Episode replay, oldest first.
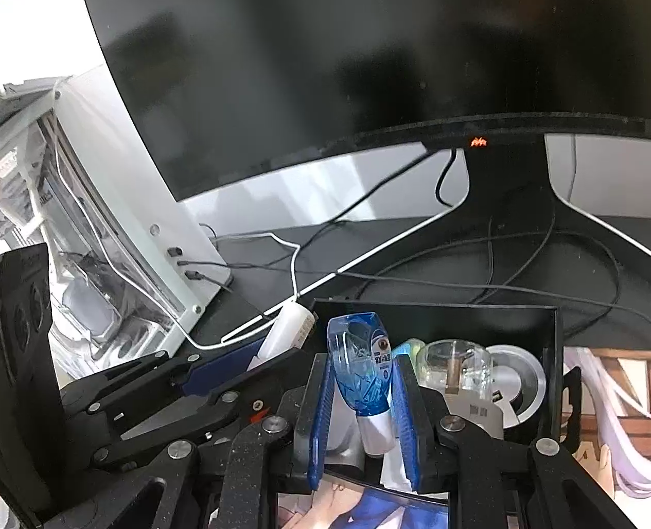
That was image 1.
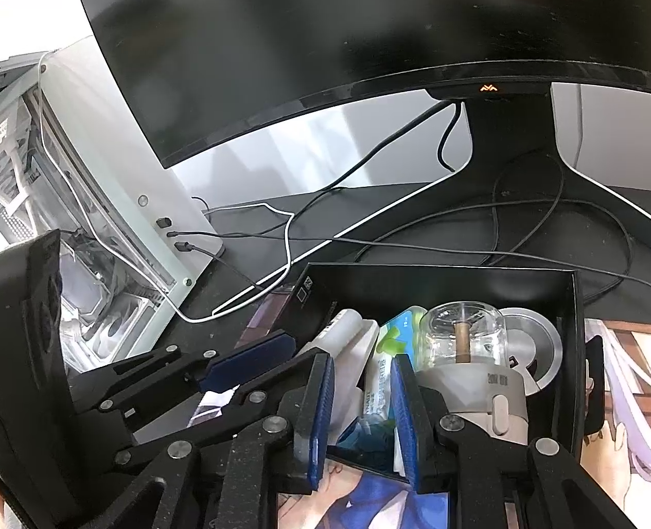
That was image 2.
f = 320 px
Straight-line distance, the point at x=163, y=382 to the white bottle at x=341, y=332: 113 mm.
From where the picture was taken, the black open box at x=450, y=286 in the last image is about 179 mm away.
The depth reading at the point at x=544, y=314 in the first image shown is 152 mm.
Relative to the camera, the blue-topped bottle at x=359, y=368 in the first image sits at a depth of 114 mm.
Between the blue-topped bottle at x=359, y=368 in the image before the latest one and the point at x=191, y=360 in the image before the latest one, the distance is 94 mm.
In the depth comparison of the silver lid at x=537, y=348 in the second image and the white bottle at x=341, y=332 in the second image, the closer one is the silver lid.
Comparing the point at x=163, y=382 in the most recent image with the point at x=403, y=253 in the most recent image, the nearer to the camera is the point at x=163, y=382 in the most recent image.
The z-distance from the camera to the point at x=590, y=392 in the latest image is 94 mm.
